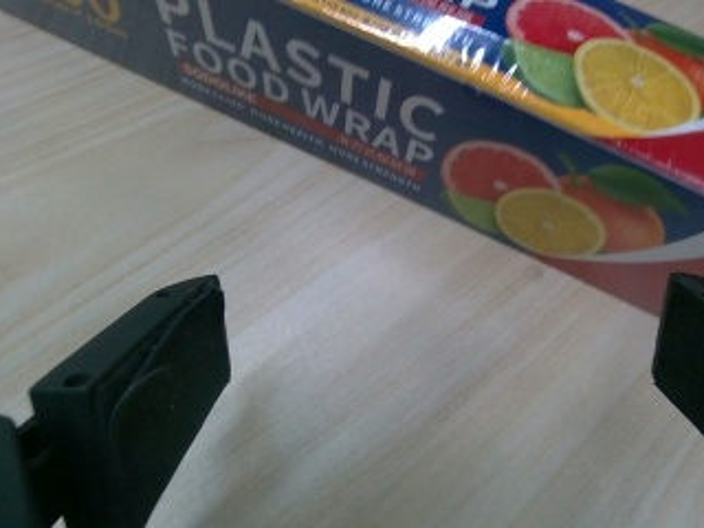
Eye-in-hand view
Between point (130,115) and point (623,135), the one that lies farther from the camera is point (130,115).
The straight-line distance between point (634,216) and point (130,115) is 154 mm.
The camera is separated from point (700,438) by 129 mm.
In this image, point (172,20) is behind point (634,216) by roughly 22 mm.
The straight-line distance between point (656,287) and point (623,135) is 52 mm.
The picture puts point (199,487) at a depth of 116 mm.
